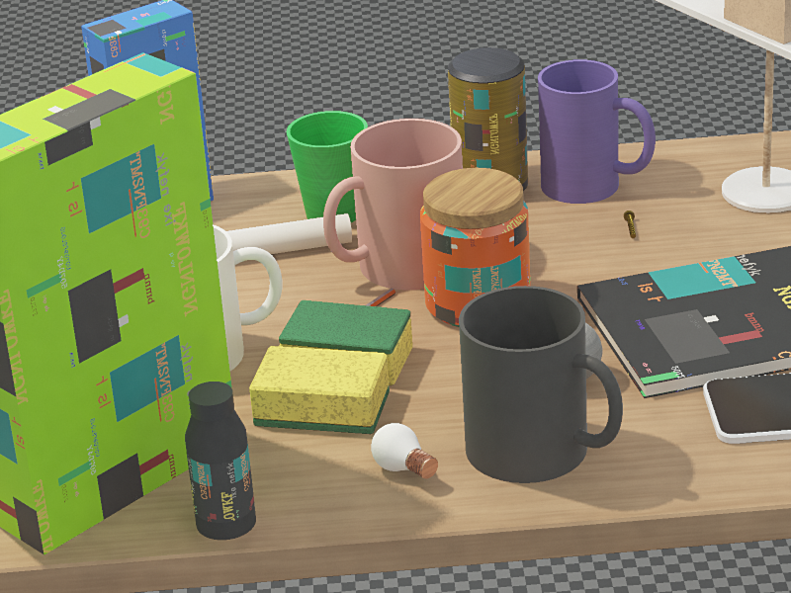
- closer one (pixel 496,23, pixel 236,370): pixel 236,370
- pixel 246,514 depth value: 1.5 meters
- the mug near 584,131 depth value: 1.9 meters
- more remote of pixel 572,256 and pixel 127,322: pixel 572,256
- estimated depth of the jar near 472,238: 1.7 meters
